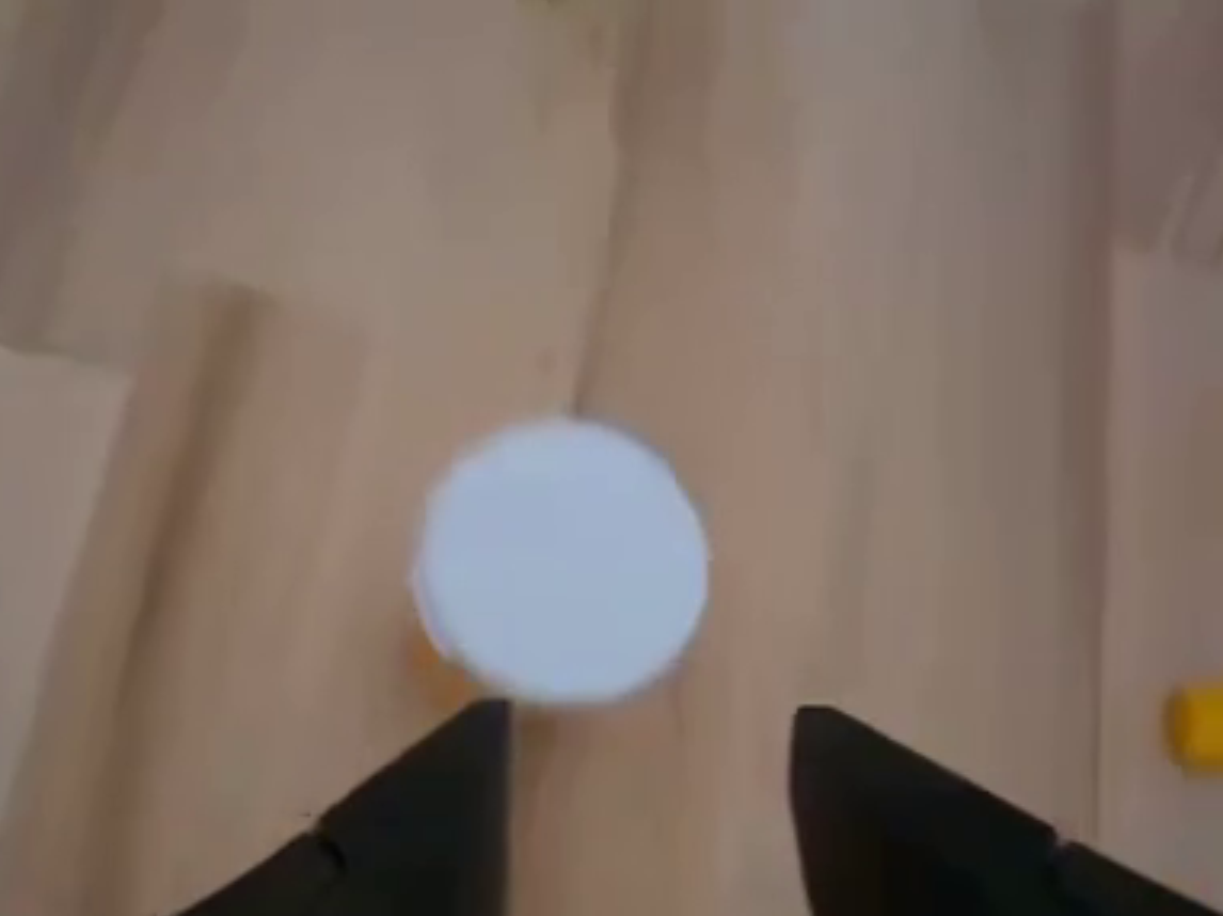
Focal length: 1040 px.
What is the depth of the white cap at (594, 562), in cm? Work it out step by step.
True size ≈ 4.6 cm
Opposite edges: (417, 562), (705, 562)
Size in pixels = 705 - 417 = 288 px
Depth = focal length × true size / size in pixels = 1040 × 4.6 / 288 = 16.6 cm
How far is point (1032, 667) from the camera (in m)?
0.253
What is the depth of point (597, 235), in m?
0.255
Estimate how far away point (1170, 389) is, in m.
0.284
